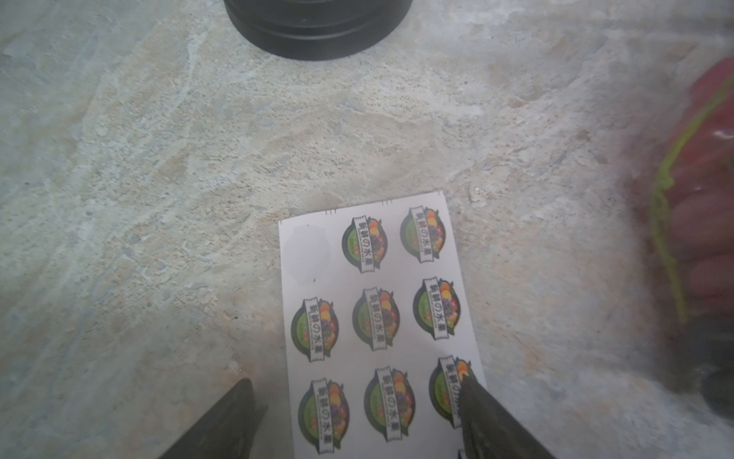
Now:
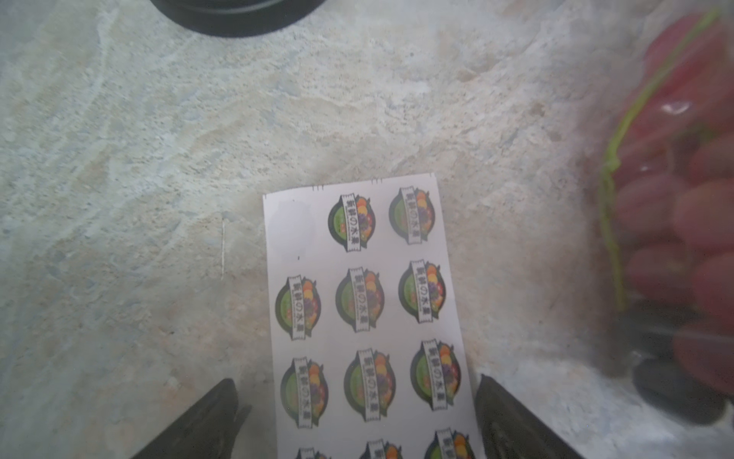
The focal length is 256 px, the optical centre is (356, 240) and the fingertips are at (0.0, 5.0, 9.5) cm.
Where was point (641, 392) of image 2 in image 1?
[712, 406]
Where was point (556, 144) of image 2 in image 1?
[603, 166]
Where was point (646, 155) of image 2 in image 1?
[698, 176]
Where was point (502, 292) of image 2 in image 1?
[559, 300]
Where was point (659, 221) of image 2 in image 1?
[718, 235]
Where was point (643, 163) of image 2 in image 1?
[696, 183]
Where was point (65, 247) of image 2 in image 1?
[141, 231]
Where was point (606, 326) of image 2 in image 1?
[665, 340]
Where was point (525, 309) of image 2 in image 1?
[582, 318]
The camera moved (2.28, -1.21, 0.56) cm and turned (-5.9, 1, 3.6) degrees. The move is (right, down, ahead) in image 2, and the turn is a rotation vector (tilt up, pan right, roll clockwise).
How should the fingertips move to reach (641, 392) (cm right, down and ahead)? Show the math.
Same point in image 1: (712, 406)
Lens distortion: small
Without the rotation = (712, 406) rotated by (5.9, -1, -3.6) degrees = (689, 347)
Shift in x = 689 - 641 = 48 px
Pixels from centre = 689 - 356 = 333 px
Depth = (focal length * move right - pixels from centre * move ahead) / shift = (256 * 2.28 - 333 * 0.56) / 48 = (583.68 - 186.48) / 48 = 397.2 / 48 = 8.3 cm
Right of the camera ≈ 9.3 cm
Down from the camera ≈ 4.6 cm
From the fingertips = (right, down, depth) - fingertips = (9.3, 4.6, 8.3) - (0.0, 5.0, 9.5) = (9.3, -0.4, -1.2) cm
Would the fingertips close on that exact spot? no
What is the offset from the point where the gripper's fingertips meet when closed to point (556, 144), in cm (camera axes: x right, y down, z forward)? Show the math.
Same point in image 1: (603, 166)
Lens distortion: small
Without the rotation = (603, 166) rotated by (5.9, -1, -3.6) degrees = (598, 122)
Shift in x = 598 - 556 = 42 px
Pixels from centre = 598 - 356 = 242 px
Depth = (focal length * move right - pixels from centre * move ahead) / shift = (256 * 2.28 - 242 * 0.56) / 42 = (583.68 - 135.52) / 42 = 448.16 / 42 = 10.7 cm
Right of the camera ≈ 8.4 cm
Down from the camera ≈ -3.8 cm
From the fingertips = (right, down, depth) - fingertips = (8.4, -3.8, 10.7) - (0.0, 5.0, 9.5) = (8.4, -8.8, 1.2) cm
Would the fingertips close on that exact spot? no
